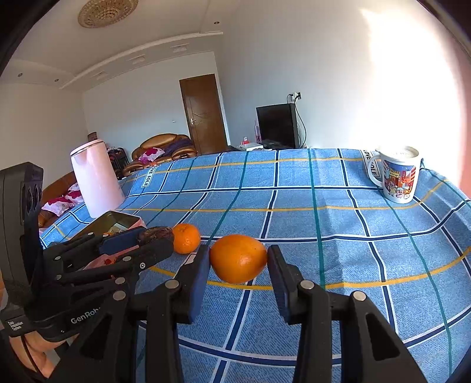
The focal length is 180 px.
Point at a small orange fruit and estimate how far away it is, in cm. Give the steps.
Position in the image: (238, 257)
Edge pixels: (214, 269), (263, 245)
Size in the image = √((263 - 214)² + (269 - 245)²) = 55 px
Actual size ≈ 3.6 cm
Depth = focal length · actual size / size in the image = 180 · 3.6 / 55 = 11.8 cm
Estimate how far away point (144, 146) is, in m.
3.428
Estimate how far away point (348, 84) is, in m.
0.860
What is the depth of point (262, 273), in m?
0.193
